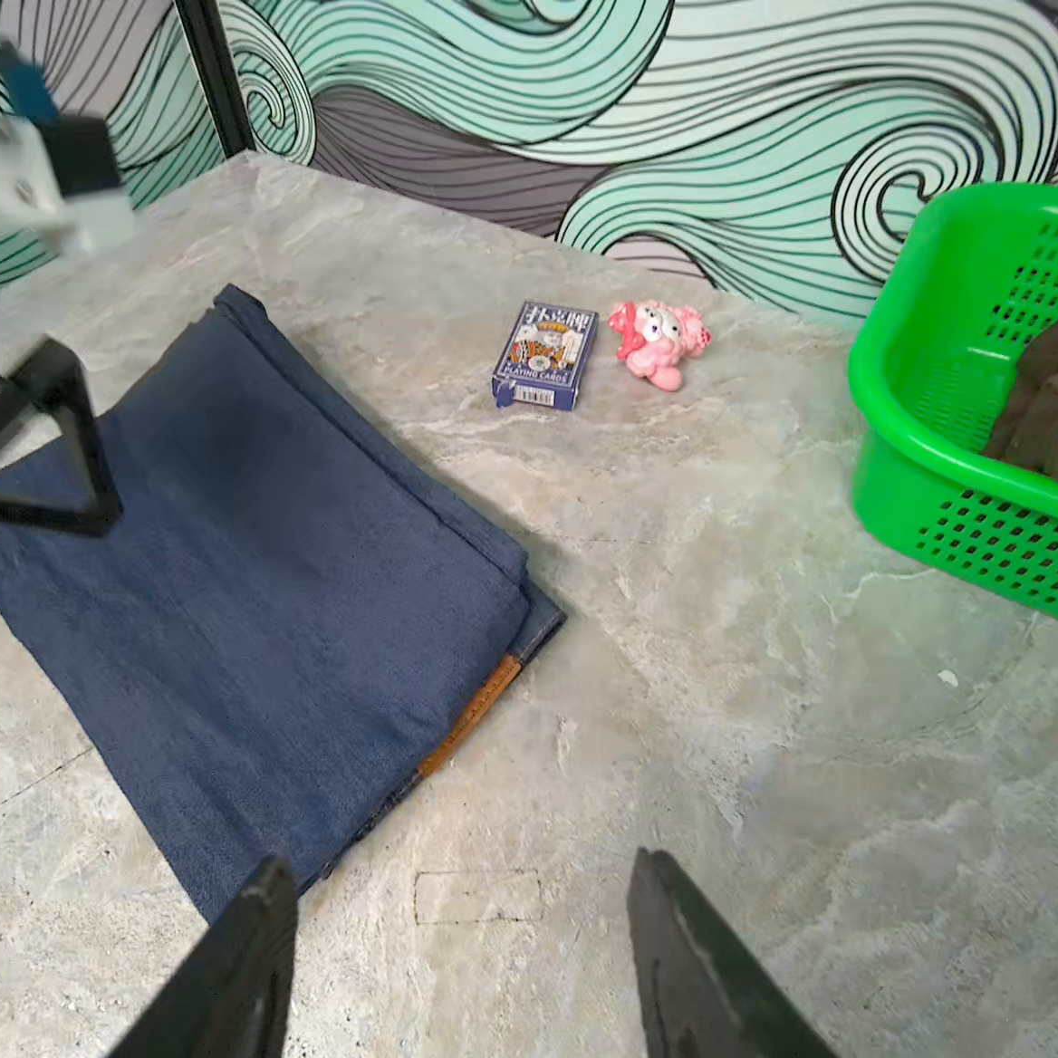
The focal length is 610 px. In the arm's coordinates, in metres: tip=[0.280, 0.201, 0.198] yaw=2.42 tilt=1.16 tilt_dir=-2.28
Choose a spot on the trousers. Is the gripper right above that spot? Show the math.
Trousers: at (263, 582)
Spot straight below the gripper: (475, 999)
Offset right in the image ≈ -0.118 m
Offset up in the image ≈ 0.187 m
Image right, in the arm's axes = (cos(yaw), sin(yaw)) = (cos(2.42), sin(2.42)) = (-0.751, 0.661)
Image up, in the arm's axes = (-sin(yaw), cos(yaw)) = (-0.661, -0.751)
Move = offset right · image right + offset up · image up = -0.118 · (-0.751, 0.661) + 0.187 · (-0.661, -0.751) = (-0.035, -0.218) m
Goal = tip + move = (0.280, 0.201) + (-0.035, -0.218) = (0.245, -0.017) m
Length of the move = √((-0.035)² + (-0.218)²) = 0.221 m
Lined up (within 0.02 m)? 0.221 ≥ 0.02, so no
